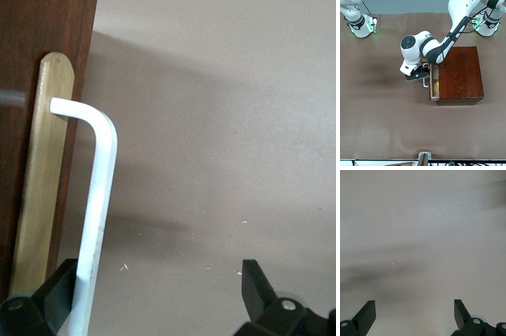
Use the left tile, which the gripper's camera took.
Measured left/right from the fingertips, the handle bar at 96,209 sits 3 cm to the left.
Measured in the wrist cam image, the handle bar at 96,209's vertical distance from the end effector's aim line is 5 cm up.
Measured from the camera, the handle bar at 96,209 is 13 cm away.
